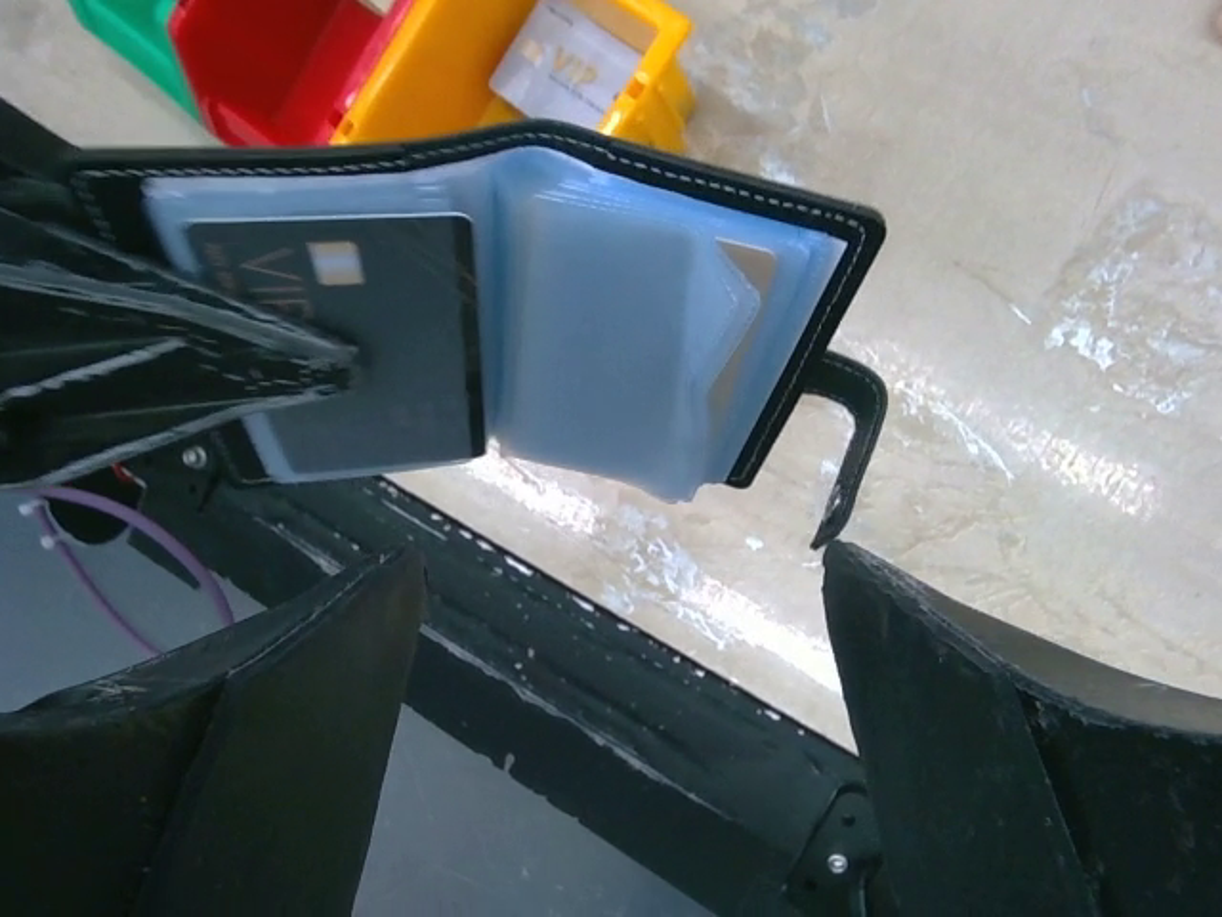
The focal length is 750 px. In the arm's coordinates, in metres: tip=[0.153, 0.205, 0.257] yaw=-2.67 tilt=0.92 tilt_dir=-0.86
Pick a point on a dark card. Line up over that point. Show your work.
Dark card: pixel (379, 281)
Spot straight below the gripper: (768, 510)
Error right in the picture ≈ -0.051 m
Error up in the picture ≈ 0.057 m
Picture right, in the arm's axes = (cos(yaw), sin(yaw)) = (cos(-2.67), sin(-2.67)) = (-0.891, -0.454)
Picture up, in the arm's axes = (-sin(yaw), cos(yaw)) = (0.454, -0.891)
Move = error right × picture right + error up × picture up = -0.051 × (-0.891, -0.454) + 0.057 × (0.454, -0.891) = (0.071, -0.028) m
New position = tip + move = (0.153, 0.205) + (0.071, -0.028) = (0.224, 0.177) m
Length of the move = √(0.071² + (-0.028)²) = 0.076 m
Already lined up (within 0.02 m)? 0.076 ≥ 0.02, so no
